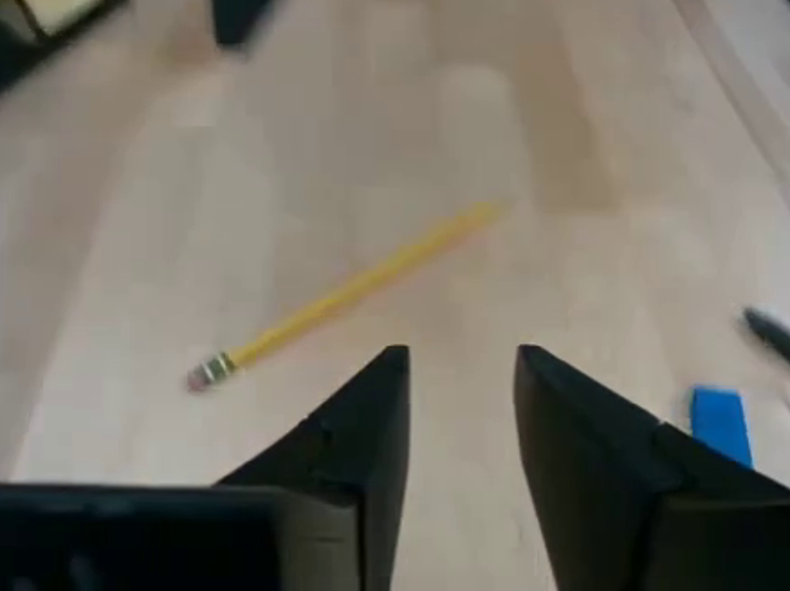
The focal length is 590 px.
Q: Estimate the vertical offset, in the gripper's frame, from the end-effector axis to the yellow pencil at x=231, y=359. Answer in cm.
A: It's 7.2 cm down.
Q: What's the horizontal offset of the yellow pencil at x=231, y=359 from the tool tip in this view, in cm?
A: It's 8.5 cm left.
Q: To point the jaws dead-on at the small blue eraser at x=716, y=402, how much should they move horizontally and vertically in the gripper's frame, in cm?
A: Shift 13.2 cm right and 8.6 cm down.
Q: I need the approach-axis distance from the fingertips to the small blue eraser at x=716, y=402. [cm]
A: I'd say 12.5 cm.
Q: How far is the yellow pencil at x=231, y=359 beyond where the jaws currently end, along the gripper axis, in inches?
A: The yellow pencil at x=231, y=359 is 5.5 in ahead.
